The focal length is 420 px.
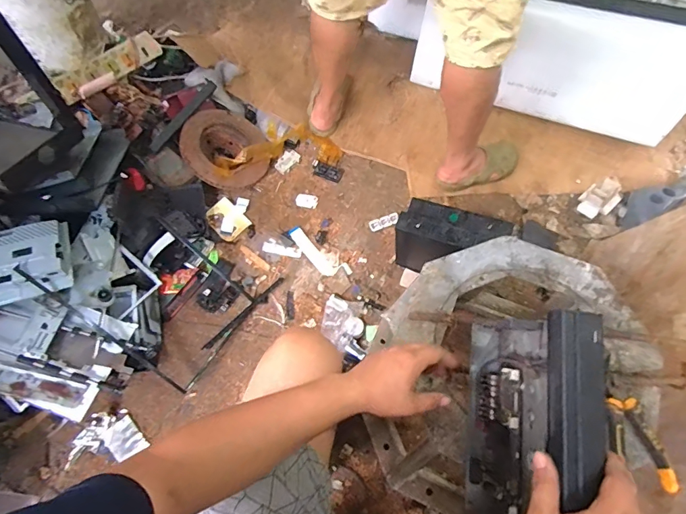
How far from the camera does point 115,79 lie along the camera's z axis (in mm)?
1196

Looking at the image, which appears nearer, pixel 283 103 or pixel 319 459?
pixel 319 459

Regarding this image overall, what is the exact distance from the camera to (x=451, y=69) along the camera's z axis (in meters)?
0.911

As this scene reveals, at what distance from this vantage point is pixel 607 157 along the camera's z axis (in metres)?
1.325

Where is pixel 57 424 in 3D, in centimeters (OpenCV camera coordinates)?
(-64.4, 37.8, 93.7)

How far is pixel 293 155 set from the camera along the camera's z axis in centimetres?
127.6

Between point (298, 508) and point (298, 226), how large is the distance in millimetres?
806

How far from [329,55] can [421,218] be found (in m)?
0.529

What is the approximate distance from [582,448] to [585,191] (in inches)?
42.88

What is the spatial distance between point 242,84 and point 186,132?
0.963ft

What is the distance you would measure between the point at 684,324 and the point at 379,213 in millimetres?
740

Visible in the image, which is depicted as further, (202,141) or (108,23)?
(108,23)

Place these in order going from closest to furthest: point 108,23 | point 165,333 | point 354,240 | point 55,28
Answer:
point 165,333 < point 354,240 < point 55,28 < point 108,23

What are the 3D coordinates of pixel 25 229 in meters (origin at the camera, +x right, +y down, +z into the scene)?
(-0.685, -0.060, 0.898)

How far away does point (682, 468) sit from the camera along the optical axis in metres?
0.734

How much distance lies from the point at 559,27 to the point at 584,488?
1236 mm

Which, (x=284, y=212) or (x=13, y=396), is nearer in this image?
(x=13, y=396)

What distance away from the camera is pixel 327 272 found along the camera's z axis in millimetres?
1130

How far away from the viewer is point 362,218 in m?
1.208

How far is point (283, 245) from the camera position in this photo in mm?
1156

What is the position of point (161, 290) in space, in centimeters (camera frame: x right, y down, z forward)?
(-46.0, 8.5, 105.3)

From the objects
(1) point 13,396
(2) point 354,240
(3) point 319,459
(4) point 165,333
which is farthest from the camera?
(2) point 354,240

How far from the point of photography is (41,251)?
86.7 centimetres
